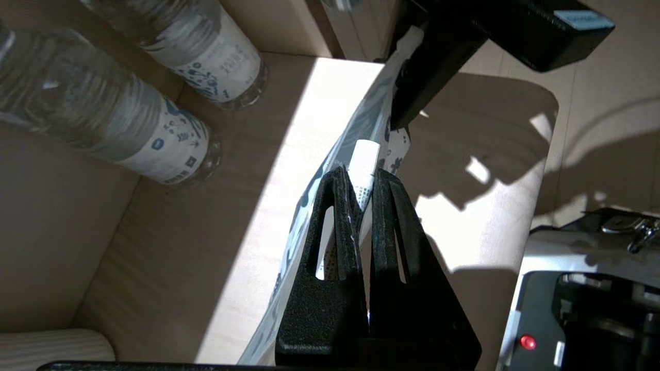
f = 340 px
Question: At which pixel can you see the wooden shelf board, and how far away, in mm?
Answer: (206, 232), 305 millimeters

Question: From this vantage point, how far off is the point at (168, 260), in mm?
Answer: 310 millimeters

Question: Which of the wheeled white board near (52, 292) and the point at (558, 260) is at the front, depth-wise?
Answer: I can't see the wheeled white board here.

